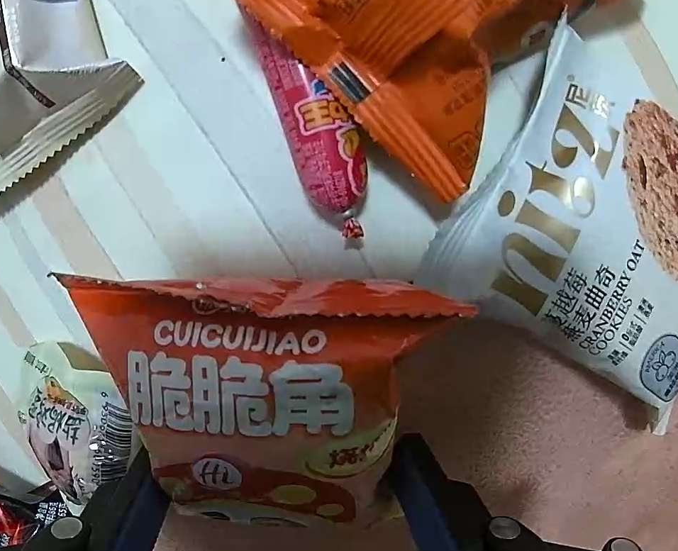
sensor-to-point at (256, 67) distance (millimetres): 202
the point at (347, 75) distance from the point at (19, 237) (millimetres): 217
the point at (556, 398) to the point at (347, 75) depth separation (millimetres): 57
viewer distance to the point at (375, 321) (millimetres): 77
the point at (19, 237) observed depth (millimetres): 222
